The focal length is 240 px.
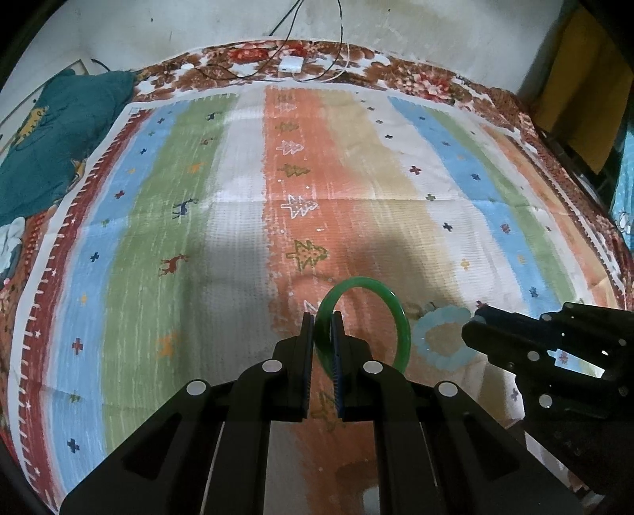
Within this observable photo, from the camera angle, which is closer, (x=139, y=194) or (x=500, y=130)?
(x=139, y=194)

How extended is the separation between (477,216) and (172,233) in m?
0.417

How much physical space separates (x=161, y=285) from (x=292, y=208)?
0.169 m

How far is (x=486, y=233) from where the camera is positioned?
30.1 cm

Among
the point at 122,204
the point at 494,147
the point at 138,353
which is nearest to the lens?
the point at 138,353

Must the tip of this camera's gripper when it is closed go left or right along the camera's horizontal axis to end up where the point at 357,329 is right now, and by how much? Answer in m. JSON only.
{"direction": "right", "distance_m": 0.033}

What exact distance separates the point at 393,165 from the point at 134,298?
392 millimetres

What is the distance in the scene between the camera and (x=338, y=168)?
330 mm

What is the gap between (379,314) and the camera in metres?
0.222

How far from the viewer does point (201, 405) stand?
55mm

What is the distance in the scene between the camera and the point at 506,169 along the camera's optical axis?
44.5 cm

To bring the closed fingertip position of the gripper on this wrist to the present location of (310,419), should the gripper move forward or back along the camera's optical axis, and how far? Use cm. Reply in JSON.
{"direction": "forward", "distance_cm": 3.4}

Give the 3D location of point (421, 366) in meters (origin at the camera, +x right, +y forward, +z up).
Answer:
(0.092, 0.197, -0.097)

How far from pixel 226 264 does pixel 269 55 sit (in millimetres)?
785

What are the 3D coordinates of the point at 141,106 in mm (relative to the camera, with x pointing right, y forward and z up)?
(-476, 411, 411)

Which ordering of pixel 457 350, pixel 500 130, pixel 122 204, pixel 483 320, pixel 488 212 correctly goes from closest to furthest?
1. pixel 483 320
2. pixel 457 350
3. pixel 122 204
4. pixel 488 212
5. pixel 500 130

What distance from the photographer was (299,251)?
24.8 centimetres

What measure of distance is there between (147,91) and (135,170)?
1.433 ft

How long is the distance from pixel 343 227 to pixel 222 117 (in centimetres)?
34.3

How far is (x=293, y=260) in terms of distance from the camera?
242 millimetres

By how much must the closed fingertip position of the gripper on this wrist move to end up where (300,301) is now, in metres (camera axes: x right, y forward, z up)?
(-0.019, 0.089, -0.001)

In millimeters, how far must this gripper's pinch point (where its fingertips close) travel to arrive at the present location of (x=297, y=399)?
63

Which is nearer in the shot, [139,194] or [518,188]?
[139,194]

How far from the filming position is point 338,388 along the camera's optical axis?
0.236ft

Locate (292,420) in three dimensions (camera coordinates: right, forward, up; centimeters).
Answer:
(-0.9, 6.6, -5.1)

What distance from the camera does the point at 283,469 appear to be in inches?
5.38

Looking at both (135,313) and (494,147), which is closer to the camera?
(135,313)
